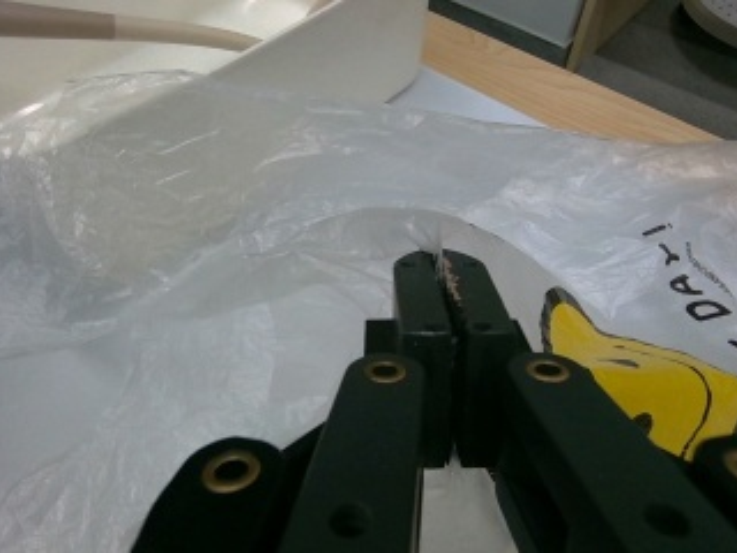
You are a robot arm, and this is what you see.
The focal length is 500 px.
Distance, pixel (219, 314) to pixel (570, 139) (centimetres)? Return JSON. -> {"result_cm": 19.5}
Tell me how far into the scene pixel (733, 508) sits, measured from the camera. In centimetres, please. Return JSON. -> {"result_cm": 5.3}
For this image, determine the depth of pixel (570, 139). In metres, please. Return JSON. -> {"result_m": 0.256}
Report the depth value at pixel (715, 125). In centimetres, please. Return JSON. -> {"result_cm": 111.6}
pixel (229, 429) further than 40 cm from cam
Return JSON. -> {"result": false}
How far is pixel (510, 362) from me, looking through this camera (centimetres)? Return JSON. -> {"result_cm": 7.4}
